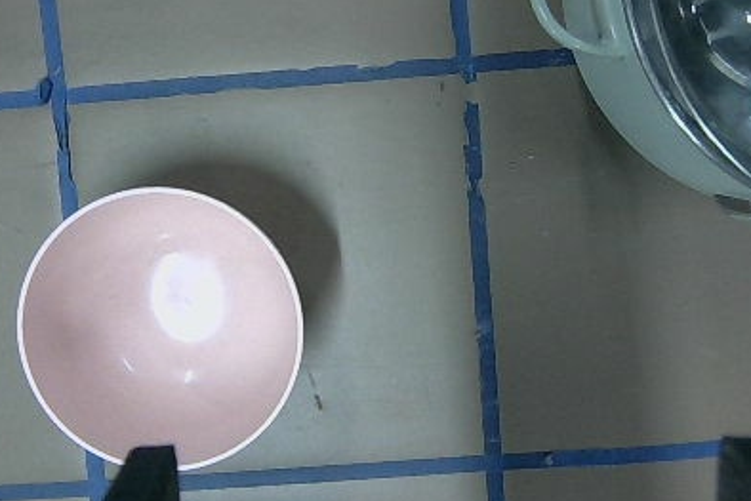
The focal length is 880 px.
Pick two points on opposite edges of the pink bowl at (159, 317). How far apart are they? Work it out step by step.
Real span ≈ 14.7 cm
Opposite edges: (18, 328), (302, 328)
Span in the image = 302 − 18 = 284 px
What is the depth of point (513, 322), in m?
0.52
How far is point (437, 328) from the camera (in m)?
0.53
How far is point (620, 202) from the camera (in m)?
0.52
